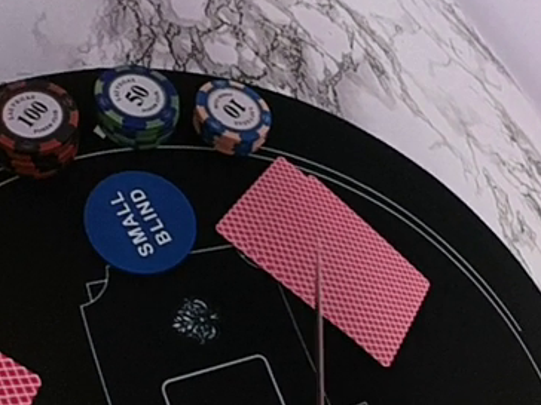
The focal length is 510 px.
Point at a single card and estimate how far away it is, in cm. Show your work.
Pixel: (324, 263)
Edge pixels: (247, 190), (412, 323)
Apparent size = √((412 − 247)² + (323 − 190)²) = 212 px
True size ≈ 10.6 cm
Distance = focal length × true size / apparent size = 510 × 10.6 / 212 = 25.5 cm
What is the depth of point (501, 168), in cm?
38.3
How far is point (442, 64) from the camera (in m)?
0.420
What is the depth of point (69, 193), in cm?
19.5
